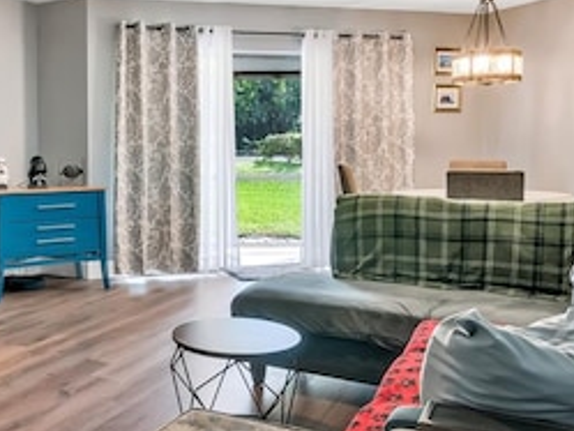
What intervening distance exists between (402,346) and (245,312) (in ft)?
2.28

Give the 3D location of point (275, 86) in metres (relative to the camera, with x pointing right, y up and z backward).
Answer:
(-0.15, 1.24, -6.48)

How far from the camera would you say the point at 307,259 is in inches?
251

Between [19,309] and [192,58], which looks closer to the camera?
[19,309]

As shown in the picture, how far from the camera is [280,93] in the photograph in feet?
21.3

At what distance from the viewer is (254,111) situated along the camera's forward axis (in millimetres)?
6385

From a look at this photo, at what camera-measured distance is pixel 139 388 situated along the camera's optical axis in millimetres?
3162

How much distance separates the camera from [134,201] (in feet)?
18.6

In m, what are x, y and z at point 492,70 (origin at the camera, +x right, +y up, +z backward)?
(1.38, 1.04, -5.11)

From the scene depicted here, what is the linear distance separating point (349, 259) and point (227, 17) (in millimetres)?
3047

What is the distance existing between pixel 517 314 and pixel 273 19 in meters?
3.90

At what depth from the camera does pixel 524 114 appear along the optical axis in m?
6.77

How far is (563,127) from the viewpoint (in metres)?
6.46

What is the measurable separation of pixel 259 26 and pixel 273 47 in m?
0.28

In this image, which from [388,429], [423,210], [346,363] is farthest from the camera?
[423,210]

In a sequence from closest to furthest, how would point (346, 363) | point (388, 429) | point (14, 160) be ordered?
point (388, 429) → point (346, 363) → point (14, 160)

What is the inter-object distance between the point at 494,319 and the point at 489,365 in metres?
1.63

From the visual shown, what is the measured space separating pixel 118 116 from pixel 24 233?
4.34ft

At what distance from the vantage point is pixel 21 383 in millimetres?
3095

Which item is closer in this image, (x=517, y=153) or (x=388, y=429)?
(x=388, y=429)

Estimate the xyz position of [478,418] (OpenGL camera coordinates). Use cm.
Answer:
(35, -39, -147)

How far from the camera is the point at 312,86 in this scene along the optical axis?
6.28 metres

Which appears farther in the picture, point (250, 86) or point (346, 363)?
point (250, 86)
